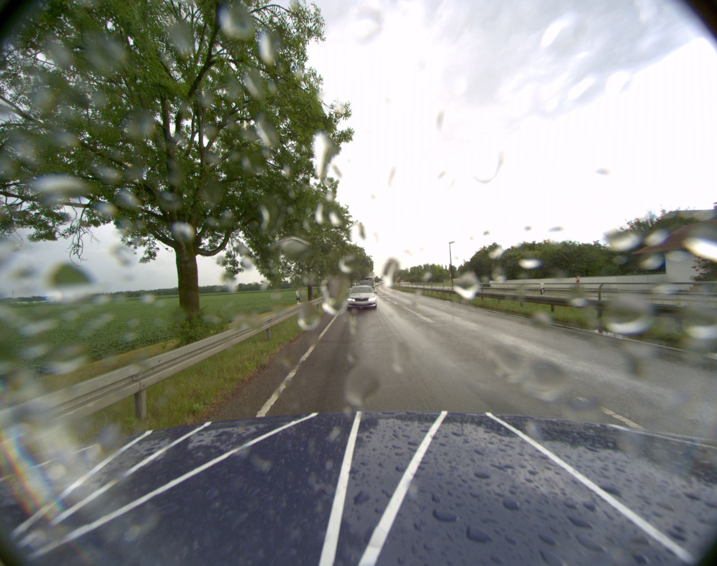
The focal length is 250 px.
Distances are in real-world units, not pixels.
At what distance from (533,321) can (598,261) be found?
1910 centimetres

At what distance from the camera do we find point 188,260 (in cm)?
844

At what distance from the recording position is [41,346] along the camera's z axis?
14.5 meters

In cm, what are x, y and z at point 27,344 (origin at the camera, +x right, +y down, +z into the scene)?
(-2069, 363, 1567)

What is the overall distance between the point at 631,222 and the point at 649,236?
1.78 m

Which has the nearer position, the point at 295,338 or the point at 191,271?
the point at 295,338

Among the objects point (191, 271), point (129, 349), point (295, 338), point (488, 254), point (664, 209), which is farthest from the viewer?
point (488, 254)

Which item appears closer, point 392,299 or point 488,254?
point 392,299

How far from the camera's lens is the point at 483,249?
47.4 m

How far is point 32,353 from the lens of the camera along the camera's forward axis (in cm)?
1203

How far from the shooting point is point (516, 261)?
2915cm

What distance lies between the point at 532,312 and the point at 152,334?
20.8 meters

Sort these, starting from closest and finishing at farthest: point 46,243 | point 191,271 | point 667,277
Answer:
point 191,271, point 46,243, point 667,277

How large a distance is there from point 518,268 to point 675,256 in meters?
12.3

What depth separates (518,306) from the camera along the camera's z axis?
13102 millimetres

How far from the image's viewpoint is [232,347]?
4706 millimetres

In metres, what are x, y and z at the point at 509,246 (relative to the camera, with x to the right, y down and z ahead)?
(30.08, -7.82, 50.60)

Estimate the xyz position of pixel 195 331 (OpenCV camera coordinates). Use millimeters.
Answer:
(-5256, 1468, 8064)

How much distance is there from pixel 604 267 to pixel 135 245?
33455 millimetres

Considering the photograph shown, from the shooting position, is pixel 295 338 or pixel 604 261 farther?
pixel 604 261

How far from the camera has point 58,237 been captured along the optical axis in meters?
8.79

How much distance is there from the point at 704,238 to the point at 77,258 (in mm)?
33376

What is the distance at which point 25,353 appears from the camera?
12171mm
